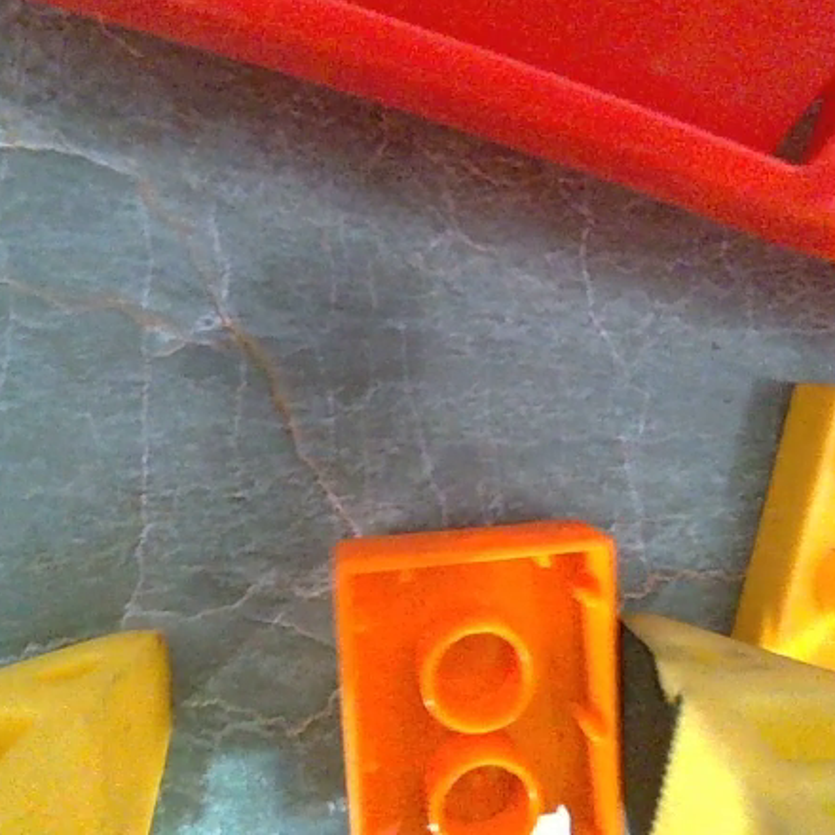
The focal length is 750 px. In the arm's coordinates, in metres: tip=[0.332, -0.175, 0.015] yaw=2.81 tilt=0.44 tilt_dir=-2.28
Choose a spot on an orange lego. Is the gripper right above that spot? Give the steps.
Orange lego: pixel (482, 684)
Spot straight below the gripper: (397, 657)
Offset right in the image ~ 0.009 m
Offset up in the image ~ 0.000 m
Image right, in the arm's axes = (cos(yaw), sin(yaw)) = (cos(2.81), sin(2.81)) = (-0.946, 0.326)
Image up, in the arm's axes = (-sin(yaw), cos(yaw)) = (-0.326, -0.946)
Move = offset right * image right + offset up * image up = 0.009 * (-0.946, 0.326) + 0.000 * (-0.326, -0.946) = (-0.009, 0.003) m
Target = tip + move = (0.332, -0.175) + (-0.009, 0.003) = (0.323, -0.172) m
Distance to move = sqrt((-0.009)**2 + 0.003**2) = 0.009 m
Lined up (within 0.02 m)? 0.009 < 0.02, so yes
